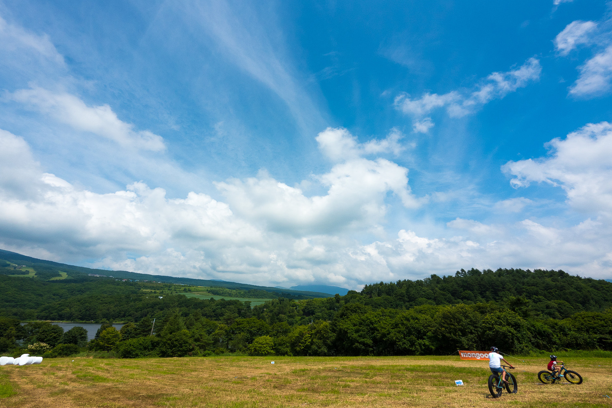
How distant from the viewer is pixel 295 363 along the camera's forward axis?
39.5 m

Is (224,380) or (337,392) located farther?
(224,380)

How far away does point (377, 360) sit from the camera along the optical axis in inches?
1634

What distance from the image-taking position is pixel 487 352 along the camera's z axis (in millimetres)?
43591

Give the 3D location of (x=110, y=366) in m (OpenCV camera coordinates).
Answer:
(-23.69, 19.69, 32.28)

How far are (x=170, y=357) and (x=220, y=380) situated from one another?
3735 cm

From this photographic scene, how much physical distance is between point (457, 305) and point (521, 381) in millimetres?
53525

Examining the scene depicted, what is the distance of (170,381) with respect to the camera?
75.4ft

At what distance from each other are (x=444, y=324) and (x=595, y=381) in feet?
119

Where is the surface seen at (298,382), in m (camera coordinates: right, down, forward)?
(-0.77, 14.46, 22.42)

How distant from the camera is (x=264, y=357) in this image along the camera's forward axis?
173 feet

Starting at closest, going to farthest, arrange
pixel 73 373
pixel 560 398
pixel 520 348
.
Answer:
pixel 560 398 < pixel 73 373 < pixel 520 348

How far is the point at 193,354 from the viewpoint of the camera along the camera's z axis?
7212cm

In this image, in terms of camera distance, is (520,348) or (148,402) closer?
(148,402)

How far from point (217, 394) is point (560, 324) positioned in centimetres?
6248

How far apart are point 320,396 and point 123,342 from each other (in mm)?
77022

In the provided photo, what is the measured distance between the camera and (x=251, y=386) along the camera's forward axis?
68.9 ft

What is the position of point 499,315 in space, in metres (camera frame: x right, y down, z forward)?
(33.93, 19.92, 50.93)

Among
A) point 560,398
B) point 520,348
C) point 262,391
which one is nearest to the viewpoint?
point 560,398

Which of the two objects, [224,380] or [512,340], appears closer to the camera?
[224,380]

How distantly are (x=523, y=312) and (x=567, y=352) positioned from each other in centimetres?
1870

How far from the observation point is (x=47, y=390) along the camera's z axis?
18785 mm

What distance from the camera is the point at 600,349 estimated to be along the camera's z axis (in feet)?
162
